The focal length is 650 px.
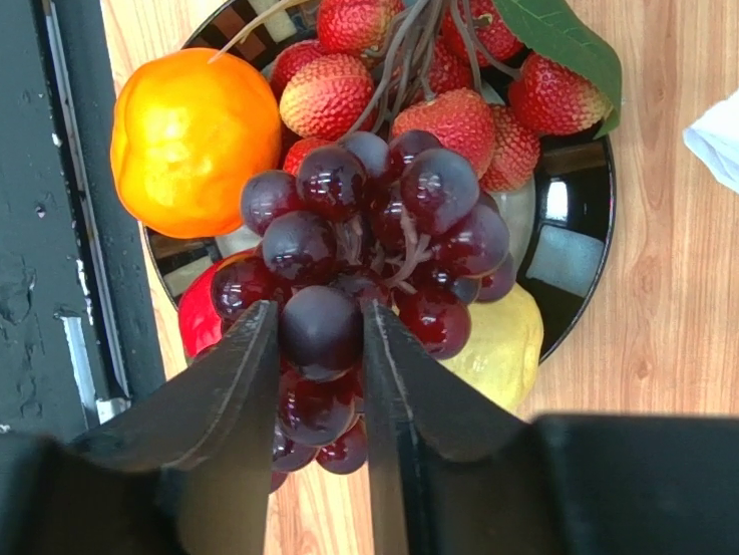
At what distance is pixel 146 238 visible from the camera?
321 millimetres

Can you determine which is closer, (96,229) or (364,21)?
(364,21)

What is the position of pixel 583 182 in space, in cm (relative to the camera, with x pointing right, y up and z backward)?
(9.3, 4.2, -28.9)

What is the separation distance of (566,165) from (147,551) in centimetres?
26.7

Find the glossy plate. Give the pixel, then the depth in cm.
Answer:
(575, 246), 29.8 cm

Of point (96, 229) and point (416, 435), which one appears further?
point (96, 229)

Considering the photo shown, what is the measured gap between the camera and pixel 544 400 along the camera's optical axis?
348 millimetres

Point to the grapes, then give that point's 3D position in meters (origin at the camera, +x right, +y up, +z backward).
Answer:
(363, 224), at (-0.002, 0.014, -0.169)

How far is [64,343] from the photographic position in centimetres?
38.1

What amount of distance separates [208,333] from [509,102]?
0.499 feet

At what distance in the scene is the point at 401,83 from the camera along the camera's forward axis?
238 mm

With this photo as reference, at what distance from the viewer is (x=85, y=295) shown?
0.369 metres

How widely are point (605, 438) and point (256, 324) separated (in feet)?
0.323

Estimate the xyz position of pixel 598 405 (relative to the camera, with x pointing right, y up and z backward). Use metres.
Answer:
(0.116, -0.065, -0.345)

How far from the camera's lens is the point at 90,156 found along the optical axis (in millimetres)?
351

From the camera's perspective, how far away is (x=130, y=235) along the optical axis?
36.6cm

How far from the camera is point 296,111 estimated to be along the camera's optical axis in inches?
9.74

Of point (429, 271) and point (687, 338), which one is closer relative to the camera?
point (429, 271)

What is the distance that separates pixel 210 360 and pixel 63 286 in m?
0.307
